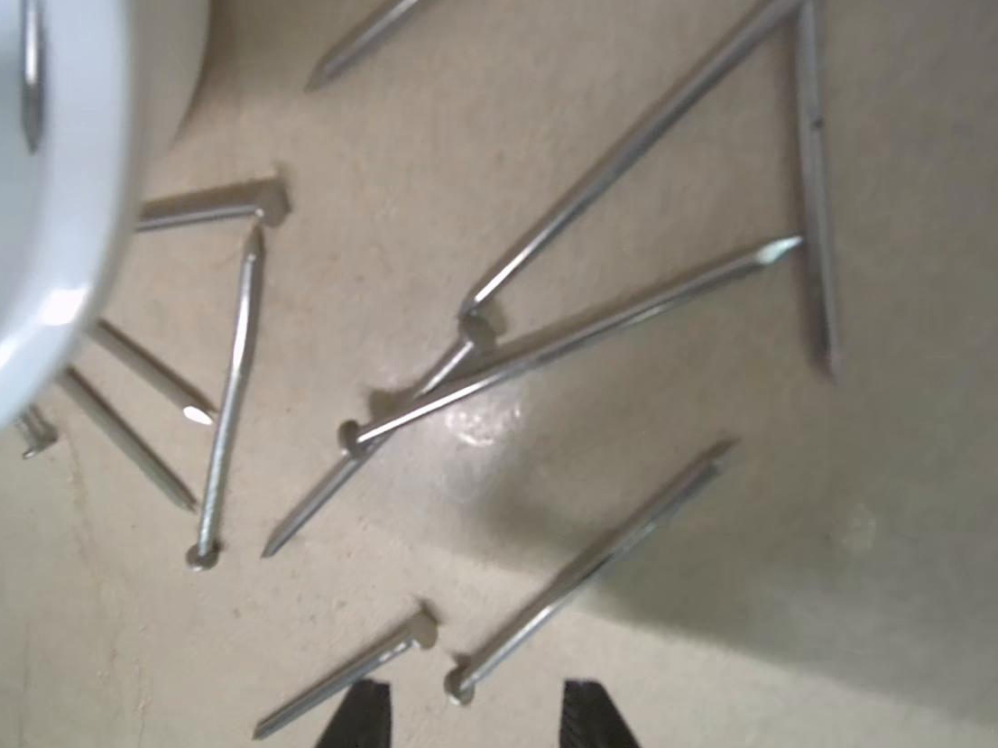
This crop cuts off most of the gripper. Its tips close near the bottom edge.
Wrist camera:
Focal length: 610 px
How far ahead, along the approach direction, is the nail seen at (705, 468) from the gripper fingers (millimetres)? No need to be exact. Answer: 16 mm.
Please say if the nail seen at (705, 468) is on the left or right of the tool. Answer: Right.
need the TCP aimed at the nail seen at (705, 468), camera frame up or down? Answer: Up.
